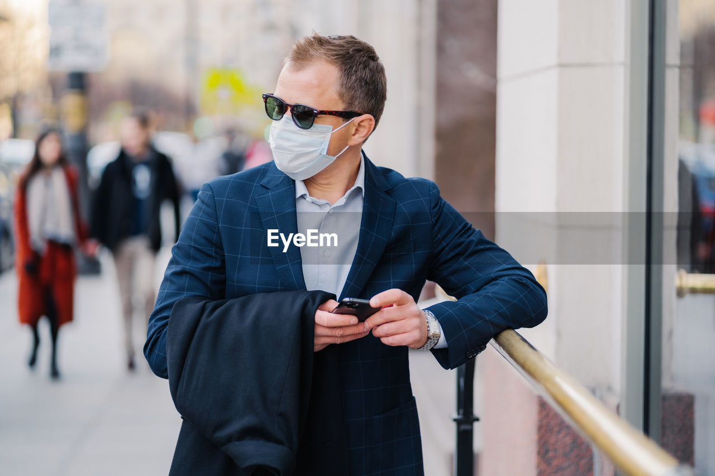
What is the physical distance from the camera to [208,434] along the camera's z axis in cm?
186

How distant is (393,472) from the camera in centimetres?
212

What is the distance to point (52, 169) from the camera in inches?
282

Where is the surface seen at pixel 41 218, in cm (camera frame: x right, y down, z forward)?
(-260, -16, 705)

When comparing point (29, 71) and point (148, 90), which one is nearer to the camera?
point (29, 71)

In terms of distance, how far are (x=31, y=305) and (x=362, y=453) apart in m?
5.59

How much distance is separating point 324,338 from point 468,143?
6151 millimetres

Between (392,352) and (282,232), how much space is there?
41 cm

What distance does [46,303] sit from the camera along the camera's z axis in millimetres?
7047

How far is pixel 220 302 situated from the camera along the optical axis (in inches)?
75.8

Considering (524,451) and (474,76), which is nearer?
(524,451)

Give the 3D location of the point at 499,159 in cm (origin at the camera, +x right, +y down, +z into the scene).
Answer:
(73, -40, 441)

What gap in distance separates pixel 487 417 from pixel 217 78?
30.1 metres

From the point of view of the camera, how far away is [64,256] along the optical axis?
7.16 meters

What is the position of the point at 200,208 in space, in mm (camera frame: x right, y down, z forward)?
(-380, -72, 2068)

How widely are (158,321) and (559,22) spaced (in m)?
2.27

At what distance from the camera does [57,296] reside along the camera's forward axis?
7043 mm

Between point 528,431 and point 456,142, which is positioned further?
point 456,142

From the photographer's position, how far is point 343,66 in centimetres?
209

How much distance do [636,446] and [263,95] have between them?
1331 mm

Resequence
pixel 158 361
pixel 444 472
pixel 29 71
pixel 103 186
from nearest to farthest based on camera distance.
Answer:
pixel 158 361 < pixel 444 472 < pixel 103 186 < pixel 29 71

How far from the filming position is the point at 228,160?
16.0 metres

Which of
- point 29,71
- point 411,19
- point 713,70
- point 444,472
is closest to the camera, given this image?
point 713,70
